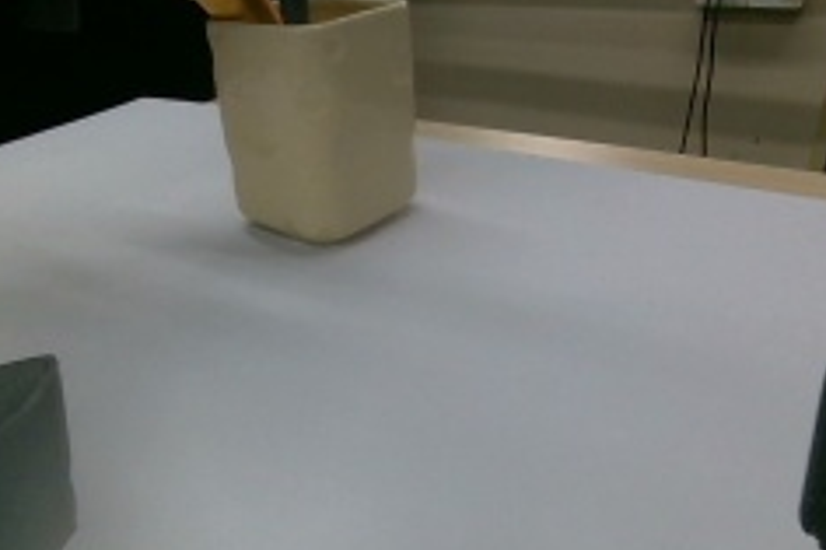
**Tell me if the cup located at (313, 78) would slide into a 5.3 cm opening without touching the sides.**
Nope

